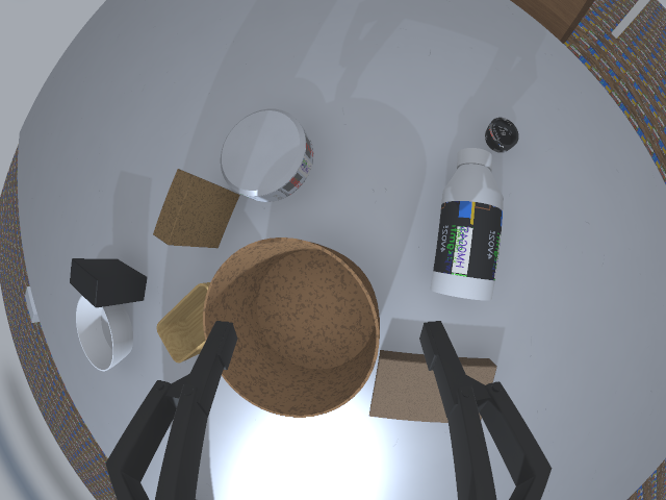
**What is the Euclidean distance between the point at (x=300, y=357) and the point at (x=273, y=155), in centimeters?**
18

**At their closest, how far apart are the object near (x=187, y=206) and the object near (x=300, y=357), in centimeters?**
6

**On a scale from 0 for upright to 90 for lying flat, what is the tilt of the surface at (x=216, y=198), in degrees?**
0

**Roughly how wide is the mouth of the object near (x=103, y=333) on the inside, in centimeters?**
10

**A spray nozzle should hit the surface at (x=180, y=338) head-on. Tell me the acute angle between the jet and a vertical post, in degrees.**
90

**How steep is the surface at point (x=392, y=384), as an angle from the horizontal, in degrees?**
0

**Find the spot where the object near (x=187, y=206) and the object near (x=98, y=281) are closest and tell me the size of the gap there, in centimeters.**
10

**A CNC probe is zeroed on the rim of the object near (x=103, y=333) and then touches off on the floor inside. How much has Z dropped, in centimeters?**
4

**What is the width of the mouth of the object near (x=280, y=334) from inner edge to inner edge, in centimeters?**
12

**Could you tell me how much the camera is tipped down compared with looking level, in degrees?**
79

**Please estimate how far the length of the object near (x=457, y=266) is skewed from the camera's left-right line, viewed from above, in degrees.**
81

